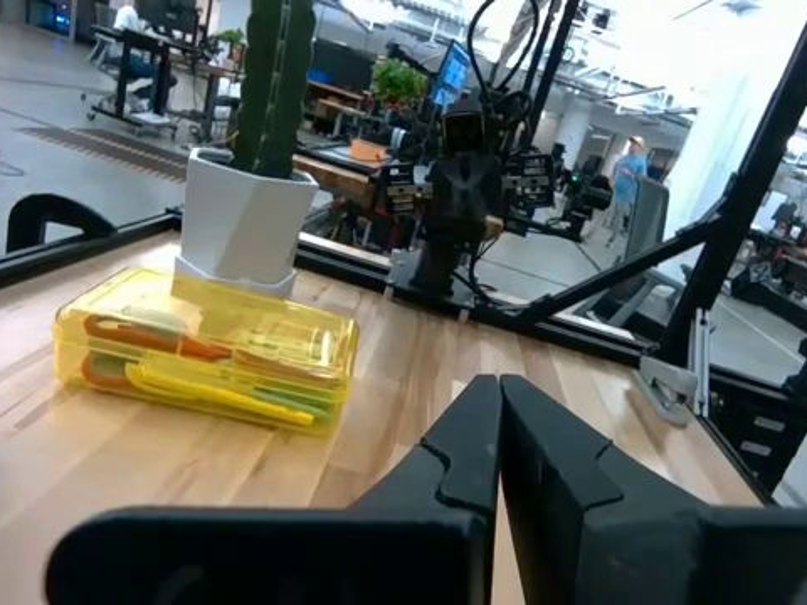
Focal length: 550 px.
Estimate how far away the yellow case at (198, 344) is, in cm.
36.6
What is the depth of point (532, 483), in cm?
7.7
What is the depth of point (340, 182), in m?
1.723
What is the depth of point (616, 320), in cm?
222.6
